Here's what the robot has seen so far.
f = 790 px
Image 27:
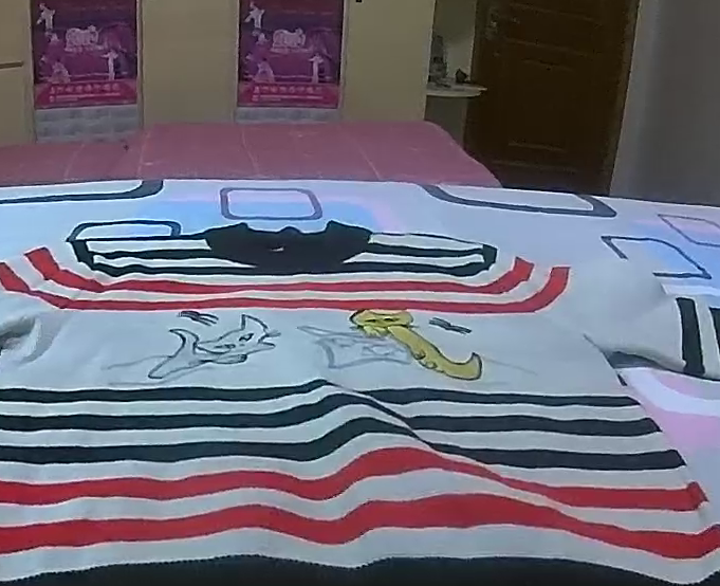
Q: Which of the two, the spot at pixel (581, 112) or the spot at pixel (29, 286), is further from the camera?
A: Farther: the spot at pixel (581, 112)
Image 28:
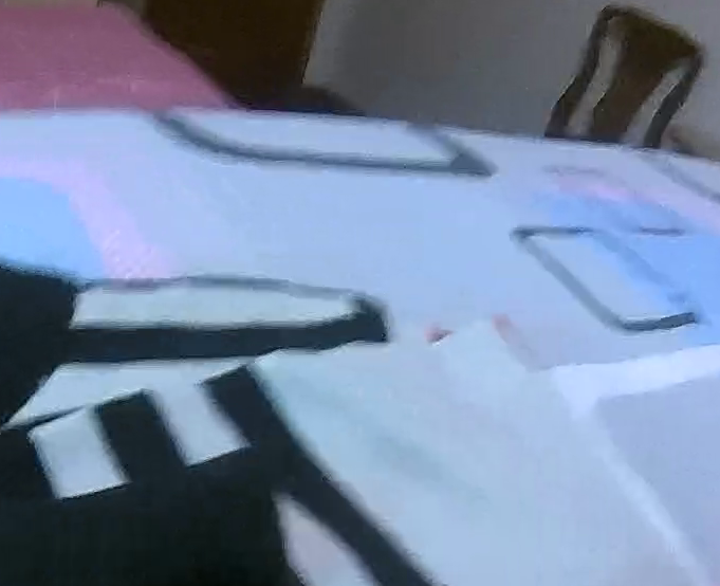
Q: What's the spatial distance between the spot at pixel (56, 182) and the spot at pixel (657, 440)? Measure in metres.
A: Around 0.306 meters.
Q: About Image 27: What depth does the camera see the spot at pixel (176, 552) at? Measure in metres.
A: It's 0.328 meters away.
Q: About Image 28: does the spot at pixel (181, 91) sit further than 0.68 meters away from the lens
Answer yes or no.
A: Yes
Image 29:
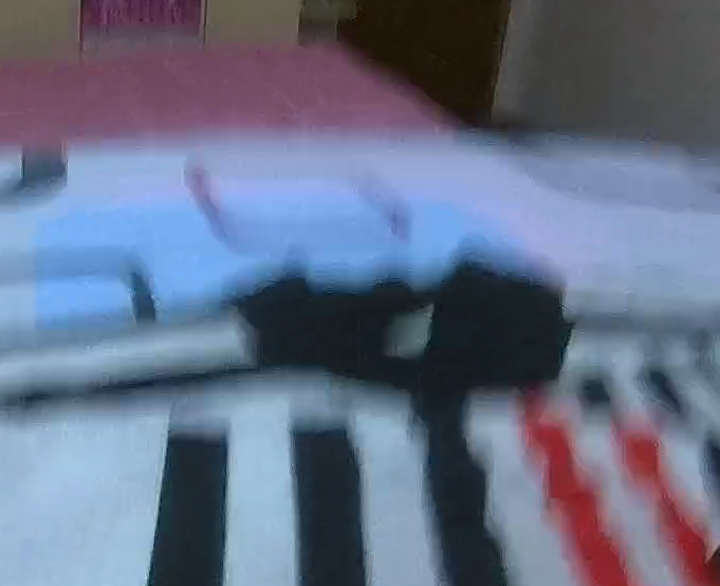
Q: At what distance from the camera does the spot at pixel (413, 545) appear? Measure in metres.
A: Roughly 0.190 meters from the viewpoint.
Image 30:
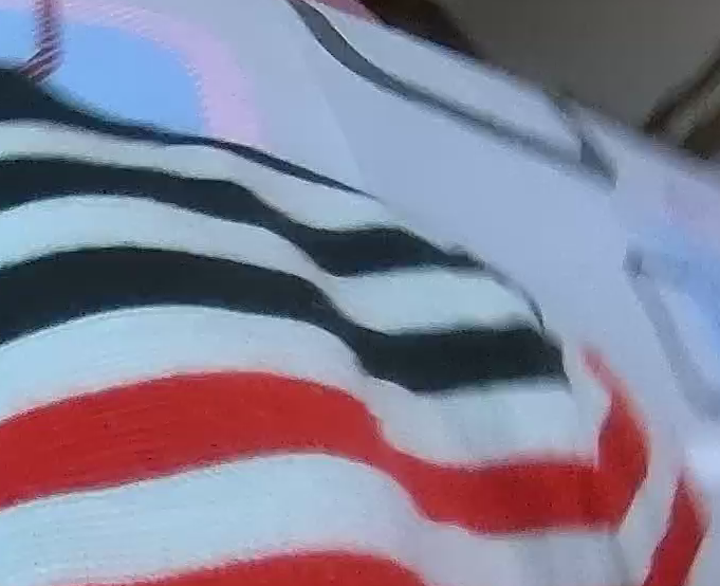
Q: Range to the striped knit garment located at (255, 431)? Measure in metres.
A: Close to 0.136 meters.
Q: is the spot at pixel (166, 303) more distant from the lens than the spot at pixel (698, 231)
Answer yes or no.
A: No
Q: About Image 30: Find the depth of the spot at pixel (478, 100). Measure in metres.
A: Its depth is about 0.481 meters.
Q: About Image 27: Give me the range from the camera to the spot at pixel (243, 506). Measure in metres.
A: The spot at pixel (243, 506) sits about 0.364 meters away.
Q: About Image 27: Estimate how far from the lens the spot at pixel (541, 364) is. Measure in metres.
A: 0.545 meters.
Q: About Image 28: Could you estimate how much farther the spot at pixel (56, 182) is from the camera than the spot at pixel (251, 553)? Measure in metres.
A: About 0.188 meters.
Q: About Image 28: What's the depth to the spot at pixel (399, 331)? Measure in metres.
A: The depth is 0.315 meters.
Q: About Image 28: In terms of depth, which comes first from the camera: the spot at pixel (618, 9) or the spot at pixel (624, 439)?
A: The spot at pixel (624, 439), by the look of it.
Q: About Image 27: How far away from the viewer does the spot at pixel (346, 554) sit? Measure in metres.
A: It's about 0.339 meters away.
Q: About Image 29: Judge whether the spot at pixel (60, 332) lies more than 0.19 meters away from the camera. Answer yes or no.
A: Yes
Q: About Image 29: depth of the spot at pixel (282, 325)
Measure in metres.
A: That's 0.300 meters.
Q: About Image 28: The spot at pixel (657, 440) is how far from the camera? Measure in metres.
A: Estimated at 0.328 meters.
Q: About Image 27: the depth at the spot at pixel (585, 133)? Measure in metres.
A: It's 3.704 meters away.
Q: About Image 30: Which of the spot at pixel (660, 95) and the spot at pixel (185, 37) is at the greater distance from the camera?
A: The spot at pixel (660, 95) is deeper.
